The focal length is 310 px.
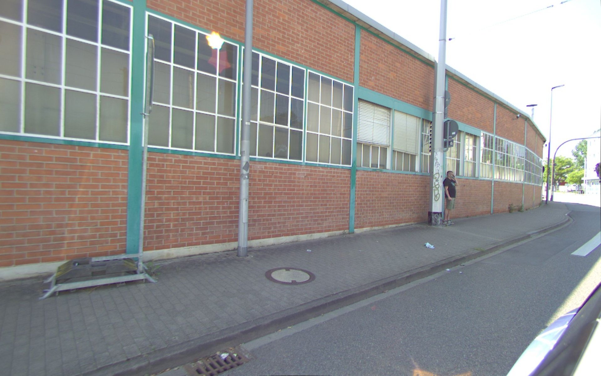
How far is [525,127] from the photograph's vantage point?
17201mm

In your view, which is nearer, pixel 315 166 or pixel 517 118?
pixel 315 166

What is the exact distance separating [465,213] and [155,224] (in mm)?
11516

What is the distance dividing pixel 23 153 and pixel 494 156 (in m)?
16.2

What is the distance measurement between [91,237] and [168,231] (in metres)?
1.03

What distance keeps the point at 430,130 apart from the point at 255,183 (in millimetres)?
7815

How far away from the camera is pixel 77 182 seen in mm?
4177

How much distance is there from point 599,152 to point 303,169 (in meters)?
98.8

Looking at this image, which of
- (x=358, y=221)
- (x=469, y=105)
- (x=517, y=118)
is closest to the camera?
(x=358, y=221)

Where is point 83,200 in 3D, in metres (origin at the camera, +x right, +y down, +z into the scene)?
(-2.90, 0.20, 4.23)

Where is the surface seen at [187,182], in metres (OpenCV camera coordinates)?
(-1.81, -0.03, 5.13)

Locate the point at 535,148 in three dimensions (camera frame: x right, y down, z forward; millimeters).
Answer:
(15418, -2239, 20048)

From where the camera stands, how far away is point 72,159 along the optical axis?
412 centimetres

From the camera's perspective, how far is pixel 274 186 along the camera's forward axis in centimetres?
627

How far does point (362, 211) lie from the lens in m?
8.07

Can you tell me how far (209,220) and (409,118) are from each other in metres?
6.98

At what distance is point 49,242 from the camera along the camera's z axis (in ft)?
13.1

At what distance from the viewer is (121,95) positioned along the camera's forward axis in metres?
4.49

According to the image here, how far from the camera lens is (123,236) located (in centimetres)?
453

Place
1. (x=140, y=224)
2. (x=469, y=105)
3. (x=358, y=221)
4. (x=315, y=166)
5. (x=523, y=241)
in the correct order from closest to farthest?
(x=140, y=224) < (x=315, y=166) < (x=358, y=221) < (x=523, y=241) < (x=469, y=105)

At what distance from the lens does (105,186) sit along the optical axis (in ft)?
14.4

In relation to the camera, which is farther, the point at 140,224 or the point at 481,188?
the point at 481,188
